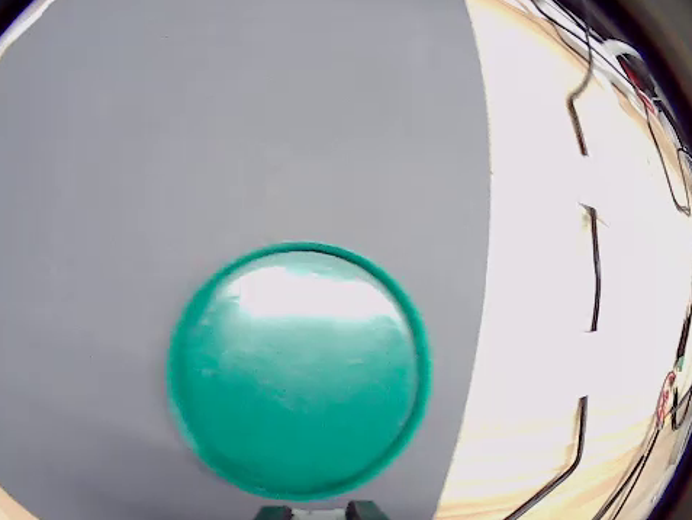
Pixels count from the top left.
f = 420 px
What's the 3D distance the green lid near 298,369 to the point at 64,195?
The actual distance between the green lid near 298,369 and the point at 64,195 is close to 4.5 inches.
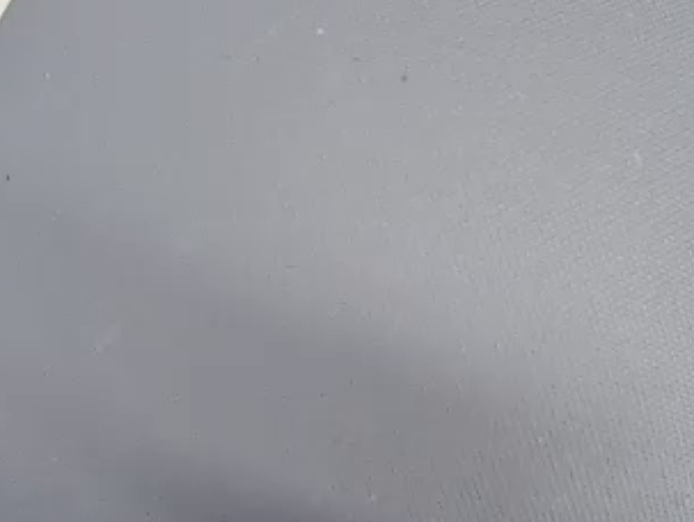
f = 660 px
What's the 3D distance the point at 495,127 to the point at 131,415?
The actual distance between the point at 495,127 and the point at 131,415 is close to 2.5 inches.
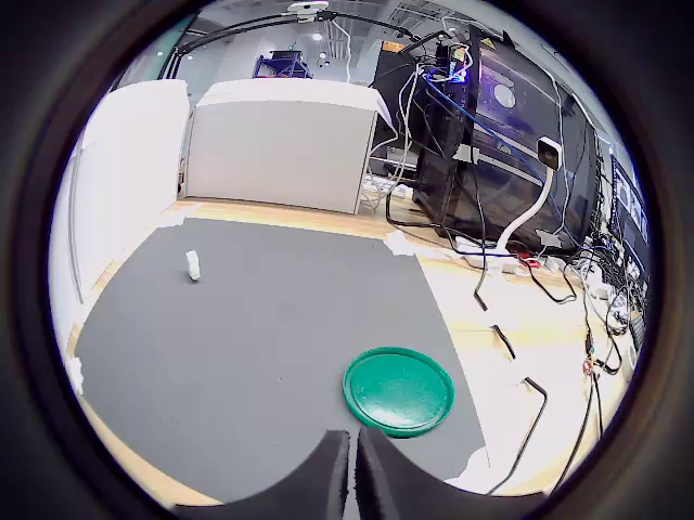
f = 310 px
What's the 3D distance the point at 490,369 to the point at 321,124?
The actual distance between the point at 490,369 and the point at 321,124 is close to 16.5 inches.
